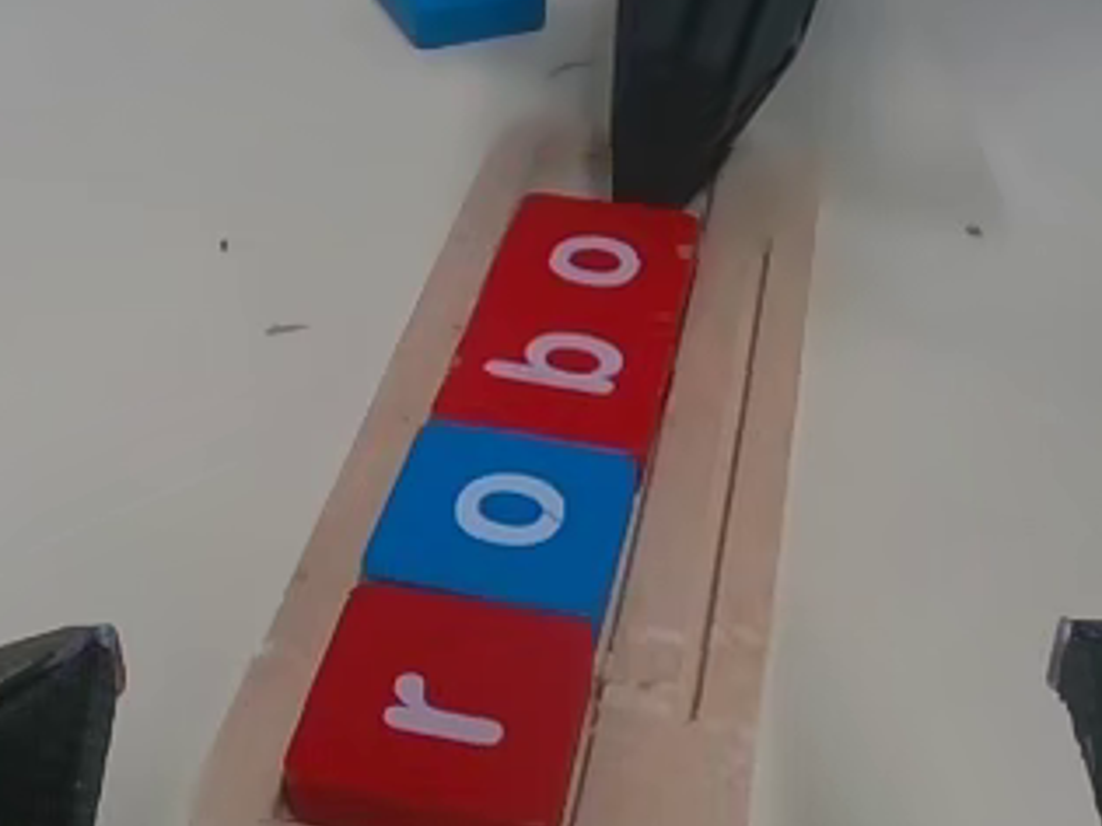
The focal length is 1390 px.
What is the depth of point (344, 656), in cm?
16.3
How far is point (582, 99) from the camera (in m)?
0.284
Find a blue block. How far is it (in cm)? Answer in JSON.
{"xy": [505, 519], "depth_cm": 18.0}
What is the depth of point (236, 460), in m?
0.207
